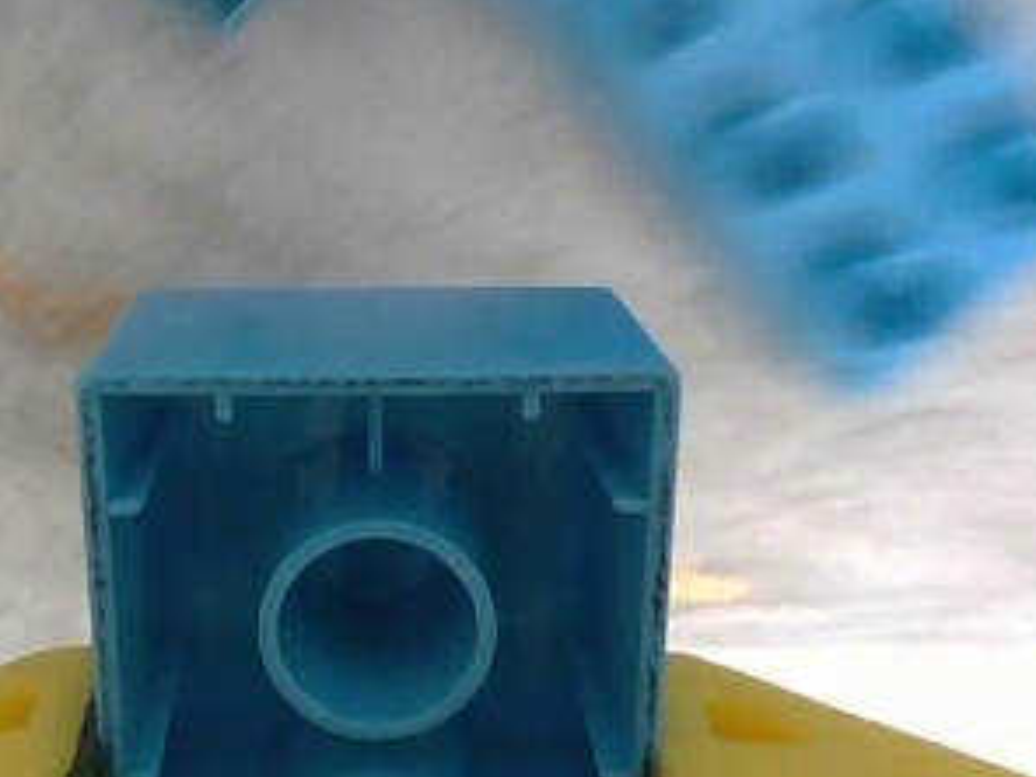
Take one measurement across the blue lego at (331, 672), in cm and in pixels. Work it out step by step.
Actual size ≈ 3.0 cm
Edges: (99, 672), (656, 672)
Apparent size = 656 - 99 = 557 px
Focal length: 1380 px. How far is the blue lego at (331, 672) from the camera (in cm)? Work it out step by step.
Distance = focal length * actual size / apparent size = 1380 * 3.0 / 557 = 7.4 cm
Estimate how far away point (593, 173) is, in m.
0.136
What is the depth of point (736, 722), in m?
0.078
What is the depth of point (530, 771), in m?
0.076
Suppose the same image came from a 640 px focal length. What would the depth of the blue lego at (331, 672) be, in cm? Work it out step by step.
Distance = focal length * actual size / apparent size = 640 * 3.0 / 557 = 3.4 cm
